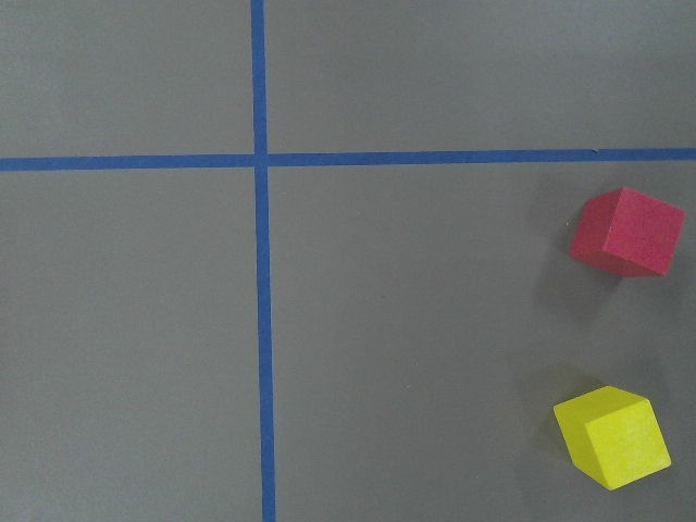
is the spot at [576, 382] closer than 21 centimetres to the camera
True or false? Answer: False
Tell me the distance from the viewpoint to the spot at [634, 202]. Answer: 35.4 centimetres
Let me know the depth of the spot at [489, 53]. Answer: 40.4 centimetres
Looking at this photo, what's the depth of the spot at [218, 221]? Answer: 38.8 centimetres
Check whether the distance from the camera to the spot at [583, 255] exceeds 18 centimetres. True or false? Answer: True
